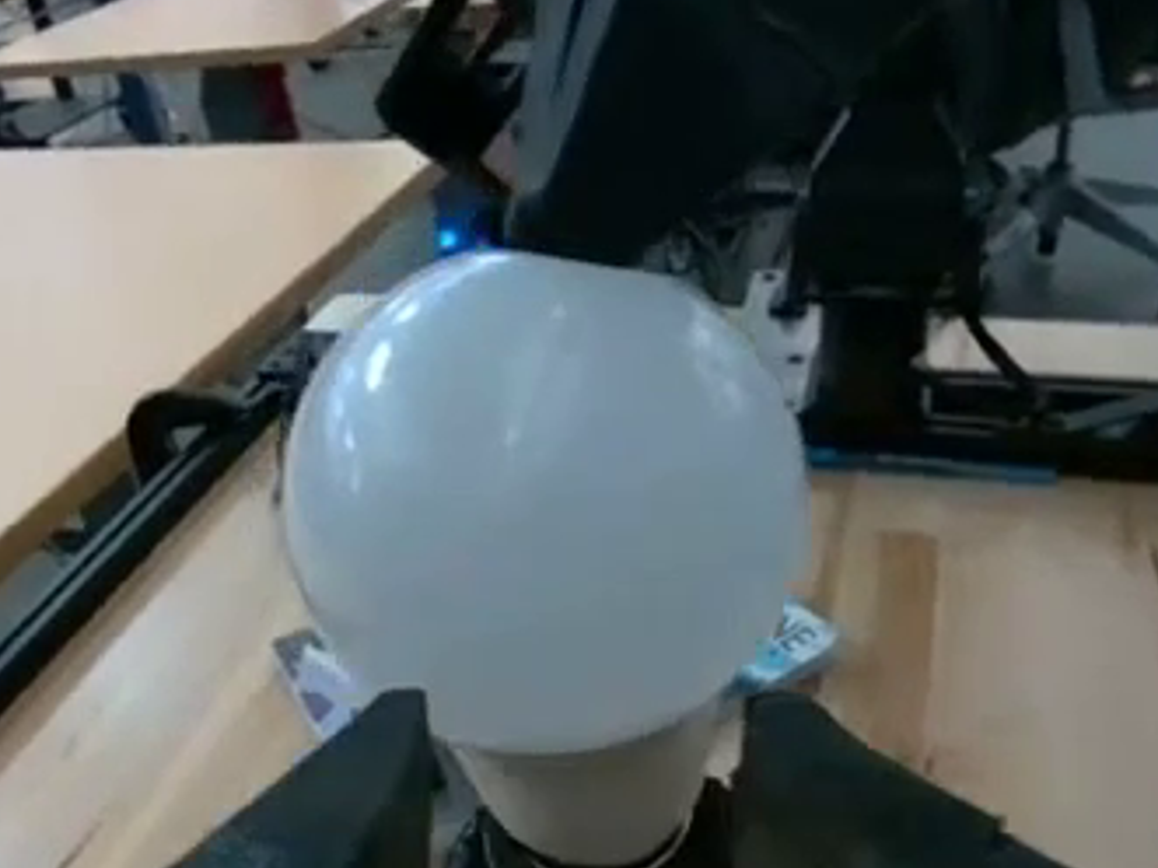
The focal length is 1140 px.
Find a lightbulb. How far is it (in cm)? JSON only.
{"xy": [540, 481], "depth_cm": 10.5}
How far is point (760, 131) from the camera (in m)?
0.123
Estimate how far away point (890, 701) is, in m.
0.473
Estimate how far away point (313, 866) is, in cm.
6.9
